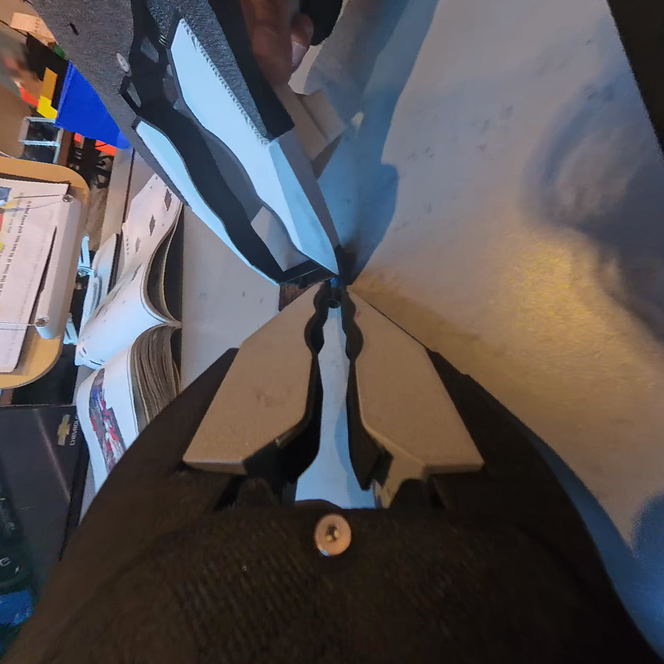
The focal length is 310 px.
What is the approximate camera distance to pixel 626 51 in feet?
0.30

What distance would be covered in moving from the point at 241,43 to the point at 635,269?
0.436 ft

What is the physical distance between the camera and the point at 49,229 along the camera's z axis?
0.43m

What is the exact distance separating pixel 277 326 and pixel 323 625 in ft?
0.26

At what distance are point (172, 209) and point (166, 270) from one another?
7.3 centimetres

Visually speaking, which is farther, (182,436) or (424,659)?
(182,436)

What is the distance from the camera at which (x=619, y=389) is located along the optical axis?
8.3cm

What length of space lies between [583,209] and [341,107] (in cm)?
14.7

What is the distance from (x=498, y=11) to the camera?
0.12 metres

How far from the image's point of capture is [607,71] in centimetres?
9.3

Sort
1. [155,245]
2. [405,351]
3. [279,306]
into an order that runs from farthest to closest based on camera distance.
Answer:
[155,245] > [279,306] > [405,351]

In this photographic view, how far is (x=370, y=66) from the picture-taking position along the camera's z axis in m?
0.17

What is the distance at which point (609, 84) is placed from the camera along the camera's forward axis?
0.09 meters

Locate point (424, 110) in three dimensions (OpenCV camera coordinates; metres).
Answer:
(0.043, -0.104, 0.138)

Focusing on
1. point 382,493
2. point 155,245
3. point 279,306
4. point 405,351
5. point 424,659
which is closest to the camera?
point 424,659

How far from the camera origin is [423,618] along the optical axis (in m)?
0.04

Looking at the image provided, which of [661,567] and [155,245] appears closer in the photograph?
[661,567]

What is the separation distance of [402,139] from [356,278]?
0.07 metres

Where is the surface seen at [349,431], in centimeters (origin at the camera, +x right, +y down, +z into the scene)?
(0.7, 3.8, 12.1)

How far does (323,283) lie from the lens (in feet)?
0.43

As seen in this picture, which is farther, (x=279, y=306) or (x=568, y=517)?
(x=279, y=306)

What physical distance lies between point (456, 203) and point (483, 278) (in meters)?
0.04

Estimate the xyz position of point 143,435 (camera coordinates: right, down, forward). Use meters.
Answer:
(-0.043, 0.023, 0.071)
